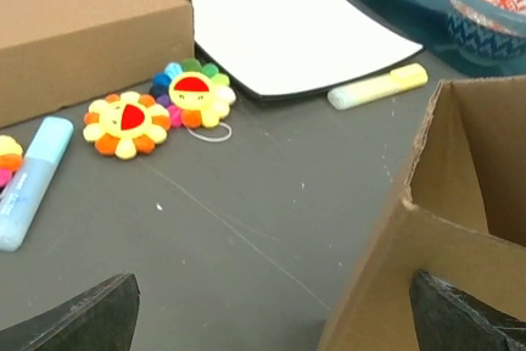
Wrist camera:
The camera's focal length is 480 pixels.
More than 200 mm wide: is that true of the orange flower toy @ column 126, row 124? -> No
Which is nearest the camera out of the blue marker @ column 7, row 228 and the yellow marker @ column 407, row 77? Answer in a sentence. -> Between the blue marker @ column 7, row 228 and the yellow marker @ column 407, row 77, the lens is nearest to the blue marker.
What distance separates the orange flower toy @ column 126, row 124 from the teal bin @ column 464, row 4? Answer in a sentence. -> The orange flower toy @ column 126, row 124 and the teal bin @ column 464, row 4 sit about 347 mm from each other.
